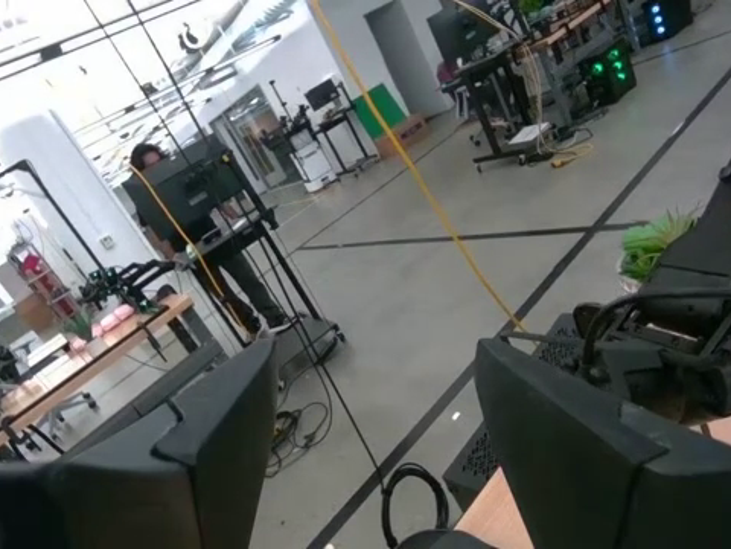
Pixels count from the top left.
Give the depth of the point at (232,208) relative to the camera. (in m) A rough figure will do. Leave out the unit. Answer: 2.8
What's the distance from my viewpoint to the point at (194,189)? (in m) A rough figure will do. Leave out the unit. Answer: 2.7
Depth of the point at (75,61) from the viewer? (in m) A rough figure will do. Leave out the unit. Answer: 3.1
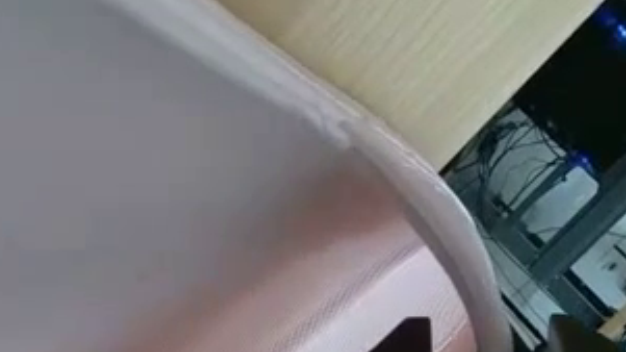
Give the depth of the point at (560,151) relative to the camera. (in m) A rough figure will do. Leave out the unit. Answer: 2.3
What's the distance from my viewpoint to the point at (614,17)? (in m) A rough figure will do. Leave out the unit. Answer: 2.1
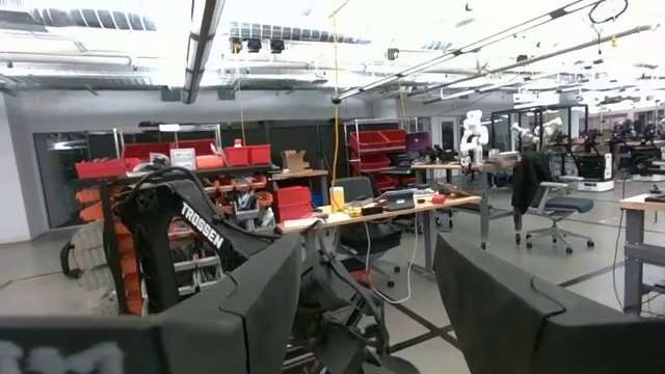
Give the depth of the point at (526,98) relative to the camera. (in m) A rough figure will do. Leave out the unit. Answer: 5.6
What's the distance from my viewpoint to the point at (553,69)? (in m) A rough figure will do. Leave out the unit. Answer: 5.2
